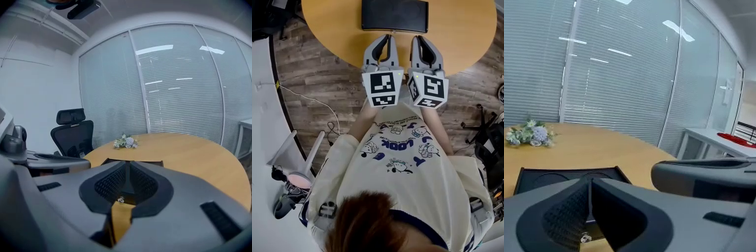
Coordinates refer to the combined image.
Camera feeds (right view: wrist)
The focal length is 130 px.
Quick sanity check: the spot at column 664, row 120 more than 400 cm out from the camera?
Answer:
no
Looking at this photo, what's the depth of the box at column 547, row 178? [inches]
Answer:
It's roughly 8.1 in from the lens.
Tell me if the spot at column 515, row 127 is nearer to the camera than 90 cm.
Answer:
yes
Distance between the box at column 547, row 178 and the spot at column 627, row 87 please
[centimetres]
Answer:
They're about 94.3 cm apart.
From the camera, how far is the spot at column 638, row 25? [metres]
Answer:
0.926 m.
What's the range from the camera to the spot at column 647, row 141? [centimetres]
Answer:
About 136.1 cm.
